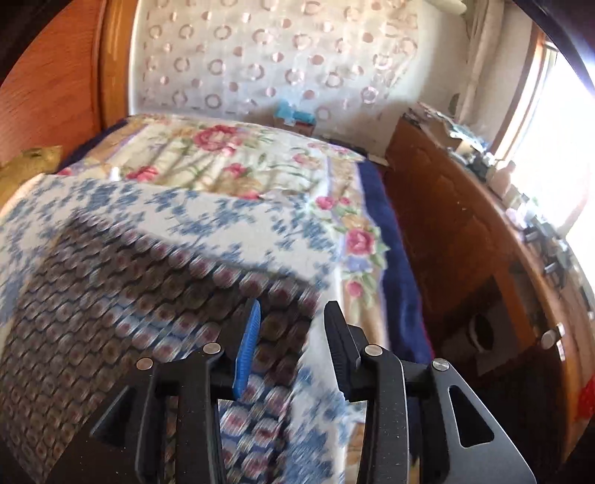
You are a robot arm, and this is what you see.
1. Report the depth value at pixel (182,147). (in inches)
The camera is 34 in from pixel (182,147).
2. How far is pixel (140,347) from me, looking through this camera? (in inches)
Close to 5 in.
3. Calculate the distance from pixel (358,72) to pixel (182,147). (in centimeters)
Best guess: 143 cm.
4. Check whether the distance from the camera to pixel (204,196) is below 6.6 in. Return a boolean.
false
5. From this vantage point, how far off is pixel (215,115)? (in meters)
Depth: 1.65 m.
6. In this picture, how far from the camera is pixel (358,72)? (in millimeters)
Maybe 1334 mm.
